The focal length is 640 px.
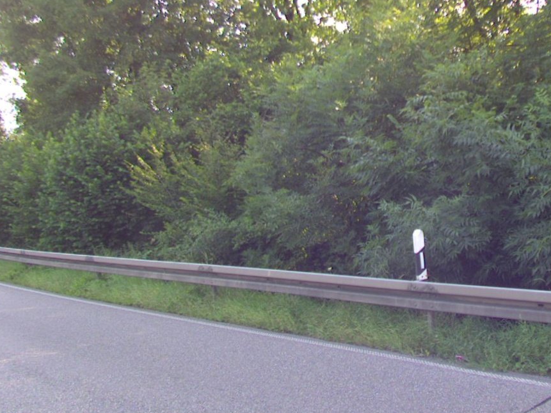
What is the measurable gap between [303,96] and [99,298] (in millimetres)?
5152

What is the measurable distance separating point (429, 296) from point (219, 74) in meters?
18.6

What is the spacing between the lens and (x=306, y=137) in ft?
36.7

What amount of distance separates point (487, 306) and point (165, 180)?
37.5 feet

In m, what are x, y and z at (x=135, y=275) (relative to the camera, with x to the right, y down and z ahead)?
(-2.45, 1.20, 11.62)

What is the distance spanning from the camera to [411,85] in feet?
34.8

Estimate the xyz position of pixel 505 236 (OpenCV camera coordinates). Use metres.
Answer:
(2.88, 0.36, 7.72)

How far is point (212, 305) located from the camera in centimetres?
968

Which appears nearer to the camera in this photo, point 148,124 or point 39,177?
point 148,124

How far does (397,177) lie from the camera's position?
9096 millimetres

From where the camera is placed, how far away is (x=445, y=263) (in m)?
7.81

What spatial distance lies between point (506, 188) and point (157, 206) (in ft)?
36.3

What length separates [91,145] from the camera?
1843 centimetres

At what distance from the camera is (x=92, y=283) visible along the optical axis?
12.8m

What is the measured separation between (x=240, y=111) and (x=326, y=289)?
12.7 m

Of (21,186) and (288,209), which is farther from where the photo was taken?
(21,186)

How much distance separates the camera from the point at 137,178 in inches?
681

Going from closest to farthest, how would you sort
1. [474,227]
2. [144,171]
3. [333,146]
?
[474,227] < [333,146] < [144,171]

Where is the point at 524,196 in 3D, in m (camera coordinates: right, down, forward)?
(3.18, -0.12, 7.89)

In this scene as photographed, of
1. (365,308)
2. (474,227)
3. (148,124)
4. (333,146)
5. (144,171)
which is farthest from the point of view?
(148,124)

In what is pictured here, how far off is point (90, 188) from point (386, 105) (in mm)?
9526

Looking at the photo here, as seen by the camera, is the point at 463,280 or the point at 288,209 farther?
the point at 288,209

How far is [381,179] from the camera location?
9097mm
